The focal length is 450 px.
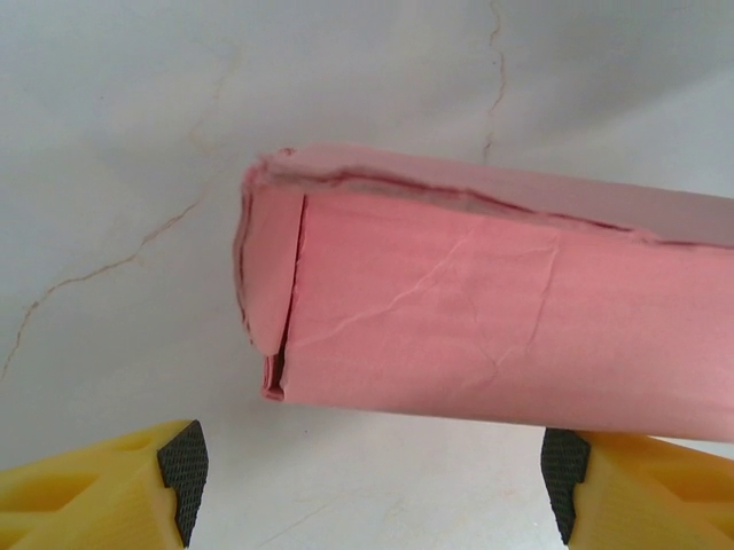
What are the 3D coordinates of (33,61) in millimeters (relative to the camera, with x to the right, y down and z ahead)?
(-138, -88, 184)

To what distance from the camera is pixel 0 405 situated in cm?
15.5

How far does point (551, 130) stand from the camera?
19.8 centimetres

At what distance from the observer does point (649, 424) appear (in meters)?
0.07

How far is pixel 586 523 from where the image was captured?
7.7cm

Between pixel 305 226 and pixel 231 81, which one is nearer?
pixel 305 226

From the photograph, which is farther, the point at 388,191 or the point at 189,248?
the point at 189,248

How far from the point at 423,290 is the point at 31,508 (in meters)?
0.07

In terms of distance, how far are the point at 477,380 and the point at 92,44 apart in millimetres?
212

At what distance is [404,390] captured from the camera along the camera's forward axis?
0.223 ft

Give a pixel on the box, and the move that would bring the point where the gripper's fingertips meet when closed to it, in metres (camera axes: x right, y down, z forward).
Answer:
(493, 321), offset (0.017, -0.028, -0.028)

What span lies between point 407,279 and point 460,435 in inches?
4.74

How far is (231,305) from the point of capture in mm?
169

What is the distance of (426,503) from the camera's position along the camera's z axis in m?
0.16

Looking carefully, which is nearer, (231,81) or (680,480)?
(680,480)

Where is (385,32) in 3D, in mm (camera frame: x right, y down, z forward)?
(8, -109, 202)

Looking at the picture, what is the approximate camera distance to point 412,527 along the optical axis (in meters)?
0.16
